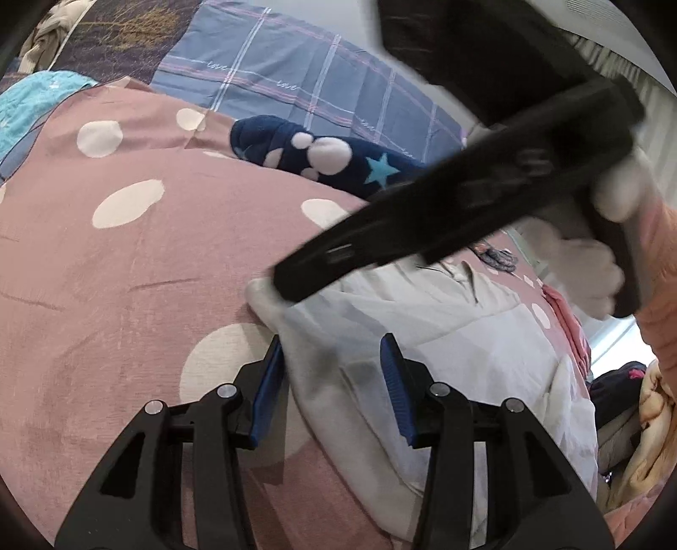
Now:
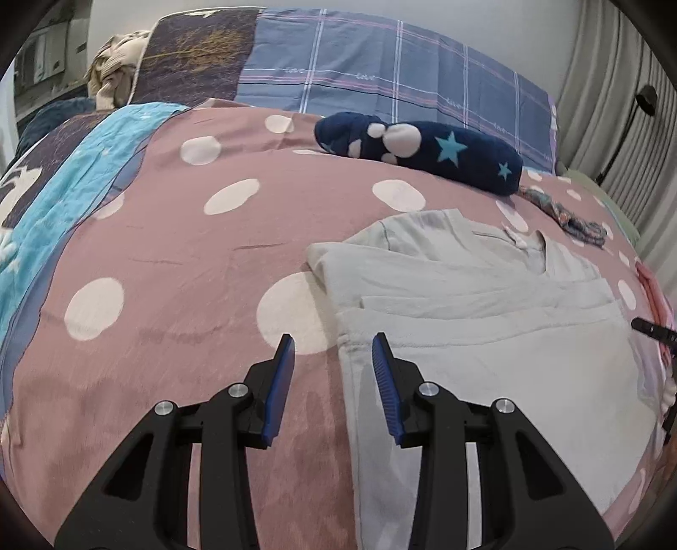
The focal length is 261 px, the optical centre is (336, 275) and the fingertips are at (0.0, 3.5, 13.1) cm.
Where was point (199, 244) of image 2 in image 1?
[82, 275]
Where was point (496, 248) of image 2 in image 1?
[438, 282]
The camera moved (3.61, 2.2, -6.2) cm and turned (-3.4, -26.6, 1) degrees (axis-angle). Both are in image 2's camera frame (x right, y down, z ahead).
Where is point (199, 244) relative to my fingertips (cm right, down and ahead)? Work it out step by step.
Same point in image 1: (82, 275)
Lens distortion: too large to triangulate
Depth ≈ 21.6 cm
Right of the camera ≈ -12.6 cm
Down from the camera ≈ -2.8 cm
Offset = (right, down, depth) - fingertips = (-12.6, -2.8, 21.6) - (0.0, 3.5, 13.1) = (-12.6, -6.3, 8.5) cm
If I closed now, would that point be between the fingertips? no
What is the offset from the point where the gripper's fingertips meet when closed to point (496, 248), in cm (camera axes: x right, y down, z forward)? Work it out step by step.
Same point in image 1: (438, 282)
Lens distortion: too large to triangulate
Depth ≈ 25.5 cm
Right of the camera ≈ 18.2 cm
Down from the camera ≈ -3.0 cm
Offset = (right, down, depth) - fingertips = (18.2, -3.0, 25.5) - (0.0, 3.5, 13.1) = (18.2, -6.5, 12.4) cm
If I closed now, would that point be between the fingertips? no
